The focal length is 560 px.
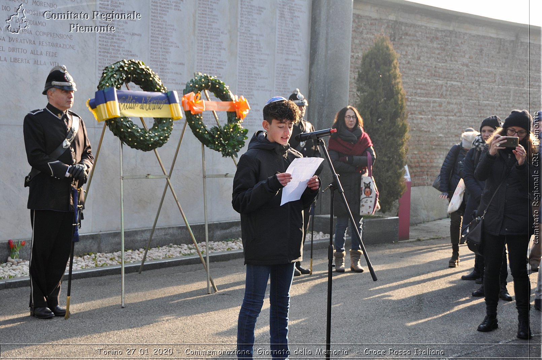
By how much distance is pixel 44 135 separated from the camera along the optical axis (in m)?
5.26

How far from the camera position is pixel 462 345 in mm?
4688

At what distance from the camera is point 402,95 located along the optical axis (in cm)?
1013

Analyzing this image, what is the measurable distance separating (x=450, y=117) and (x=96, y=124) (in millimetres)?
8878

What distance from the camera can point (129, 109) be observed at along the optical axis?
583cm

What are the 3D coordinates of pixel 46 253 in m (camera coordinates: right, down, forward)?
(-2.15, 0.70, 5.34)

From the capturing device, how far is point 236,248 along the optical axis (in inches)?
336

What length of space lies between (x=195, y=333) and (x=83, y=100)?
4.13m

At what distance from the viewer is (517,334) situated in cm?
493

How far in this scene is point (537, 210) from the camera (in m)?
4.97

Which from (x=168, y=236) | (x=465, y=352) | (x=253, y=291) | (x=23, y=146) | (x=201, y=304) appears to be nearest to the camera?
(x=253, y=291)

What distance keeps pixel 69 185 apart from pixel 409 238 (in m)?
6.87

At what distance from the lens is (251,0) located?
9.41 m

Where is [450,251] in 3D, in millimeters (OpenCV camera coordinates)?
(2964, 1175, 9227)

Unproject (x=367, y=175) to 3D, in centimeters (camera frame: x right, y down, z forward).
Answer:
(130, -5, 749)

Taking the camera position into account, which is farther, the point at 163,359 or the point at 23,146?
the point at 23,146

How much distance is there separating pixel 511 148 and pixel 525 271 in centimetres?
112

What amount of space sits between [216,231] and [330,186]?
17.6ft

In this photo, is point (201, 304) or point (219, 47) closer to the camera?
point (201, 304)

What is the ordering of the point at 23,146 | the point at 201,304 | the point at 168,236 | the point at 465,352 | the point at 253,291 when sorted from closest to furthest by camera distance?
the point at 253,291
the point at 465,352
the point at 201,304
the point at 23,146
the point at 168,236

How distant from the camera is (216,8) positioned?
8.93 m

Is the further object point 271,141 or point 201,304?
point 201,304

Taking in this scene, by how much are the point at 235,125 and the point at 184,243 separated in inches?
106
